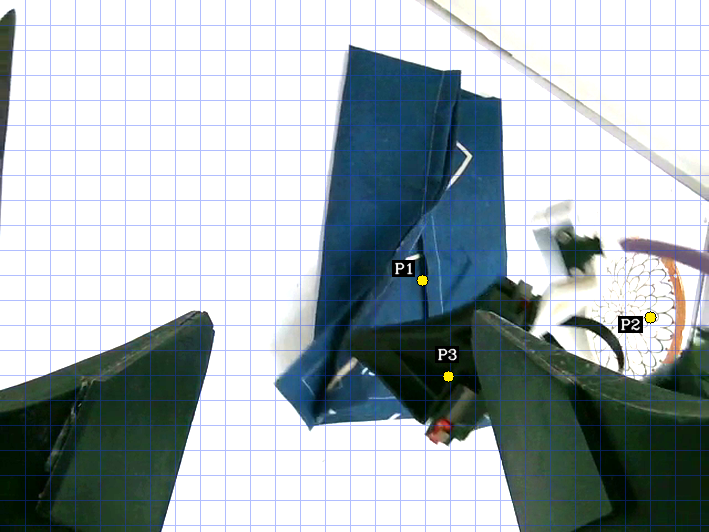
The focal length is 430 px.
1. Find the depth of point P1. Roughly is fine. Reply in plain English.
Maybe 0.47 m.
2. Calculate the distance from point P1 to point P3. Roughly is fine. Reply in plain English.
About 0.20 m.
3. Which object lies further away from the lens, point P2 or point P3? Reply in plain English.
Point P2, I'd say.
